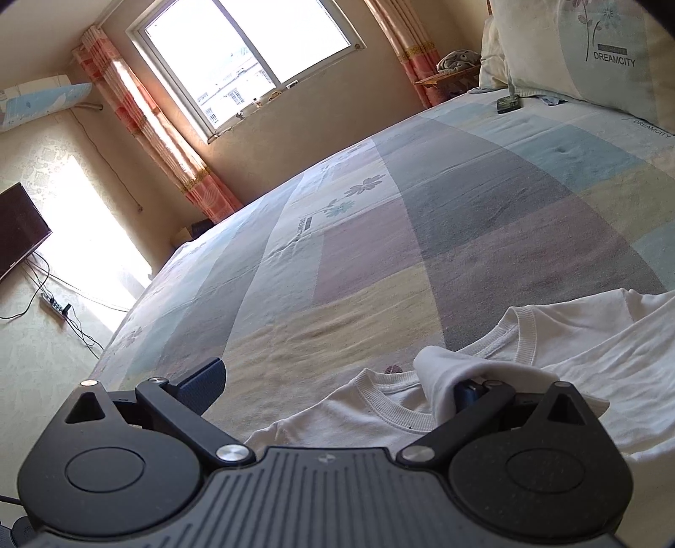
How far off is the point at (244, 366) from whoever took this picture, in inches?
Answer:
17.1 inches
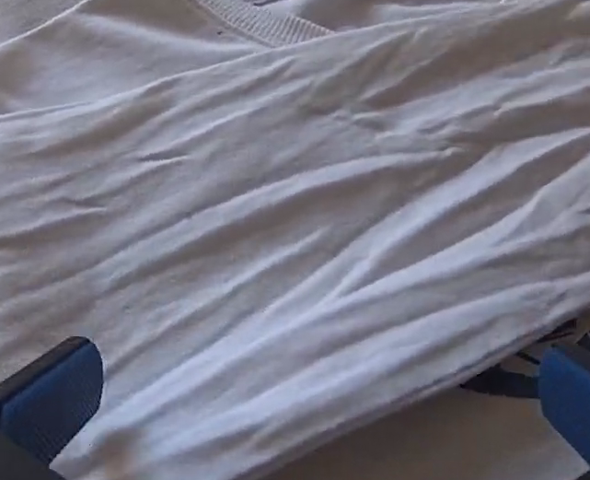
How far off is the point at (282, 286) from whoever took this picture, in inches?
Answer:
7.2 inches
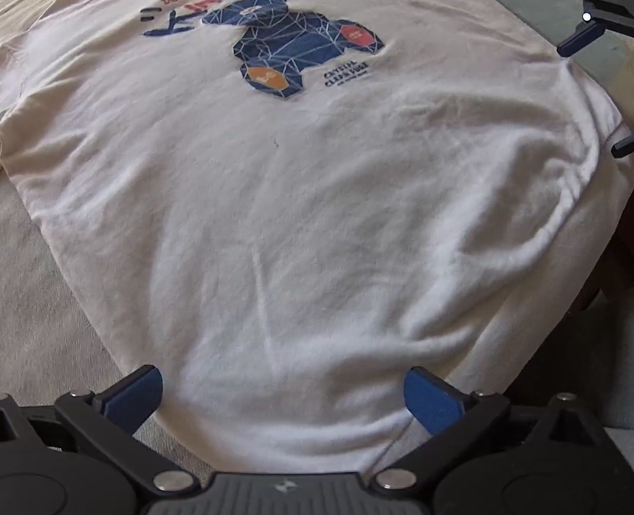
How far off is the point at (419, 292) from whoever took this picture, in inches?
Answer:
6.6 inches
